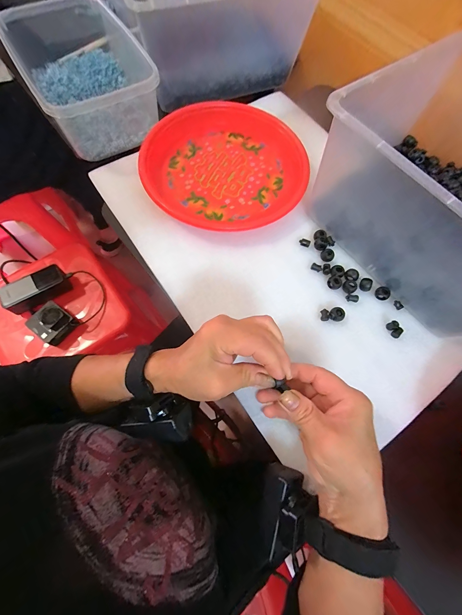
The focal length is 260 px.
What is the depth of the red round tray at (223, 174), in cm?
39.7
